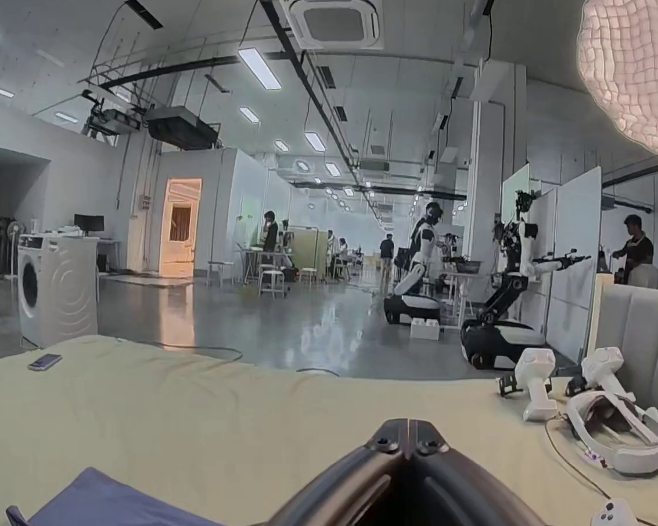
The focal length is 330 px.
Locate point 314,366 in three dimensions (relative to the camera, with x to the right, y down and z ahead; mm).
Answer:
(-131, 785, 2461)

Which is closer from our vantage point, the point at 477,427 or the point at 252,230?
the point at 477,427

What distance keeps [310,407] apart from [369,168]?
7.038 m

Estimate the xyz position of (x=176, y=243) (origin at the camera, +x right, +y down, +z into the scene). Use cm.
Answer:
(-357.1, -46.6, 730.8)

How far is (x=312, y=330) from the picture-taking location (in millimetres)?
3612

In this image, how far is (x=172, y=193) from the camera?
743.3 cm

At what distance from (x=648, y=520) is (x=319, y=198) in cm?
742.0

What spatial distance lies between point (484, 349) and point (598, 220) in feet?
4.630

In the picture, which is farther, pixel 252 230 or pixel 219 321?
pixel 252 230

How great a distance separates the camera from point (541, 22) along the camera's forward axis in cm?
352.4

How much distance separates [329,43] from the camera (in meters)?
3.311

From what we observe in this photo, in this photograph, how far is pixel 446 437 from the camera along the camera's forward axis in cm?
61.8

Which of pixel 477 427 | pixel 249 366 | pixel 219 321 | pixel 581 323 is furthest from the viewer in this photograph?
pixel 219 321

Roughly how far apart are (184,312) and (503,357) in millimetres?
3642

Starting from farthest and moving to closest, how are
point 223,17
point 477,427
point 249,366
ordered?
point 223,17, point 249,366, point 477,427

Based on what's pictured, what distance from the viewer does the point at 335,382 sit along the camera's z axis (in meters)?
0.954

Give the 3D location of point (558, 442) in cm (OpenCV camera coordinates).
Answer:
(48.2, 40.1, 52.3)

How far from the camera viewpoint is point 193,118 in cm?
620.9

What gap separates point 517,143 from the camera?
5.234 metres

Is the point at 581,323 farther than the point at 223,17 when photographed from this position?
No

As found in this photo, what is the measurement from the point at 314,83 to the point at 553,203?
500.5 centimetres

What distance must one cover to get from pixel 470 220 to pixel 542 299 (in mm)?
2660

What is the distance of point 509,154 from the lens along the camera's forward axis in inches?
207.90
